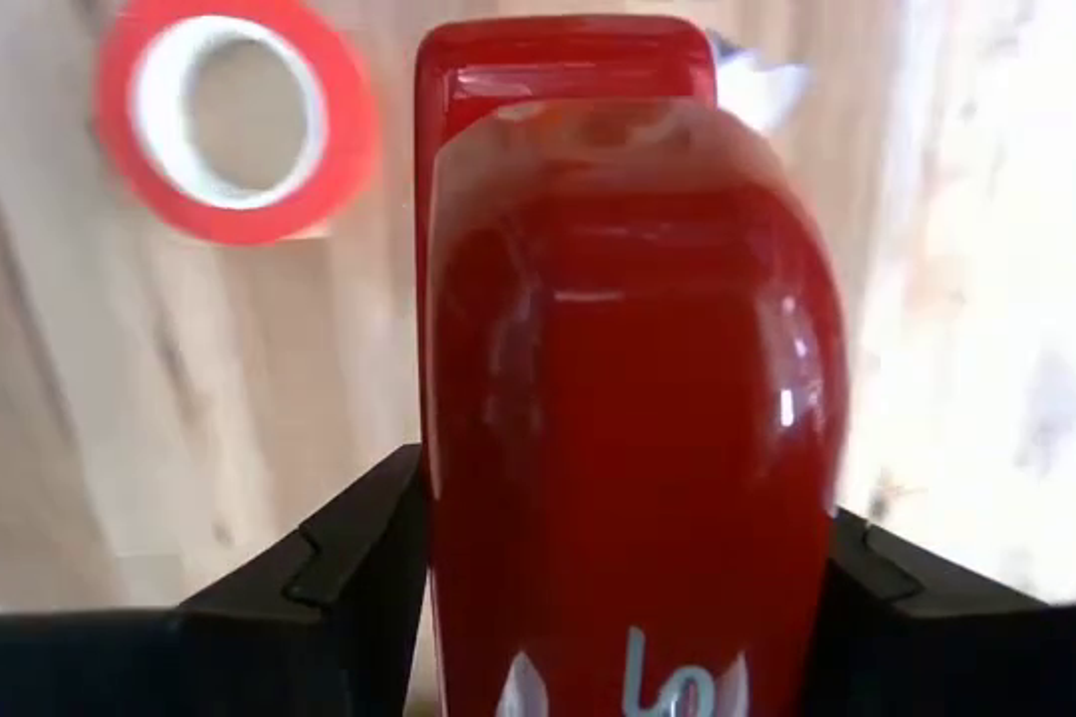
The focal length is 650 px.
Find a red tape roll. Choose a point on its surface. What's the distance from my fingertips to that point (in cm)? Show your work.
Where the fingertips would meet: at (573, 472), depth ≈ 10.9 cm
Red tape roll: at (168, 30), depth ≈ 14.8 cm
Forward = object depth − fingertip depth = 14.8 − 10.9 = 3.9 cm
Right of the fingertips ≈ -8.9 cm
Down from the fingertips ≈ -9.5 cm
Straight-line distance = √(forward² + right² + down²) = √(3.9² + (-8.9)² + (-9.5)²) = 13.6 cm
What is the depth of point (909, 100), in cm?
18.9
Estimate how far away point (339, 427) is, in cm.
21.1
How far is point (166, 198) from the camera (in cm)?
16.0
